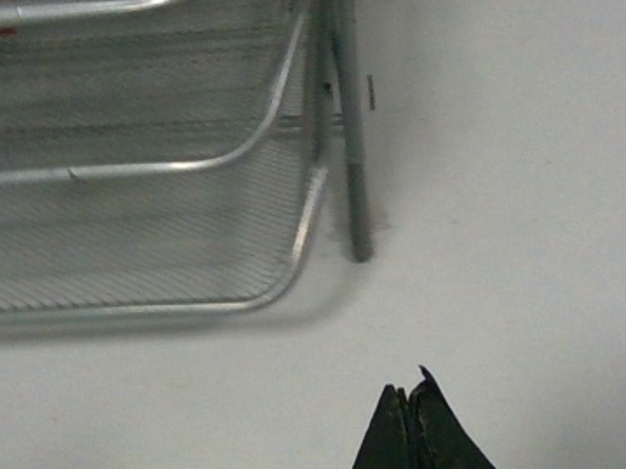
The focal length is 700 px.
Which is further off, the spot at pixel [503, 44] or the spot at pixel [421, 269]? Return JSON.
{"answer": "spot at pixel [503, 44]"}
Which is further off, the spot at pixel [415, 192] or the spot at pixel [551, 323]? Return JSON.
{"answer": "spot at pixel [415, 192]"}
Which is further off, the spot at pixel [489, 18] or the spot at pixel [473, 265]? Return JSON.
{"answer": "spot at pixel [489, 18]"}
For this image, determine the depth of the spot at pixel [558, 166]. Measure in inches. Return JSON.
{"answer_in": 15.3}
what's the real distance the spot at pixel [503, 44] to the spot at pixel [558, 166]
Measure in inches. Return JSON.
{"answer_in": 5.2}
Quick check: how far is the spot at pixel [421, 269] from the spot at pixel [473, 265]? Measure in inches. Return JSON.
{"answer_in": 1.0}
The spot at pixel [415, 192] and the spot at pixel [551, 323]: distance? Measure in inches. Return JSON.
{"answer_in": 4.2}
